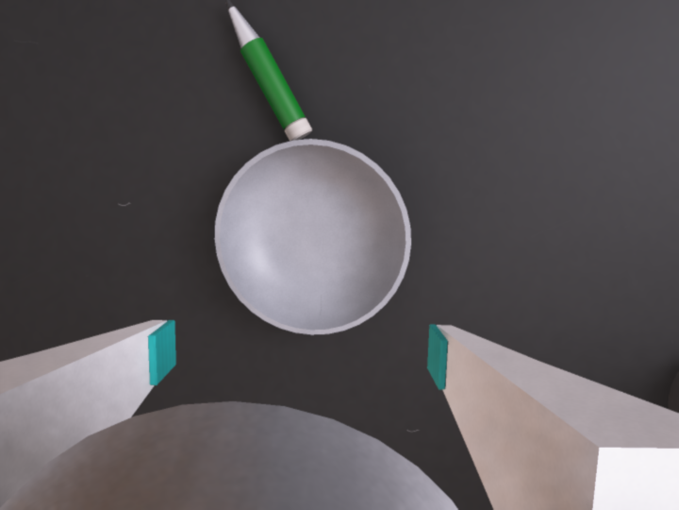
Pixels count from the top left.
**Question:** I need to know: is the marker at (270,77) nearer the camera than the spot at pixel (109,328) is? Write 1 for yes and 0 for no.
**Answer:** 1

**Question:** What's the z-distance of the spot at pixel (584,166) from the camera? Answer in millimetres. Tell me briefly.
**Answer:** Maybe 264mm.

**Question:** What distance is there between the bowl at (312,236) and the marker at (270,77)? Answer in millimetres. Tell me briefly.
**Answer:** approx 96mm

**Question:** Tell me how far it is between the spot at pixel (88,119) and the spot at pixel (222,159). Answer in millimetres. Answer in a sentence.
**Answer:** It's about 89mm.

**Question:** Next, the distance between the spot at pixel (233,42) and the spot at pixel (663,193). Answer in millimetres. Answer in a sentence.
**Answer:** It comes to 271mm.

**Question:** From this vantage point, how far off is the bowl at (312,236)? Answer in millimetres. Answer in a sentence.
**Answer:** The bowl at (312,236) sits about 282mm away.

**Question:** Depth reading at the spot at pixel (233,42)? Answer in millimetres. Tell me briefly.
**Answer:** Close to 266mm.

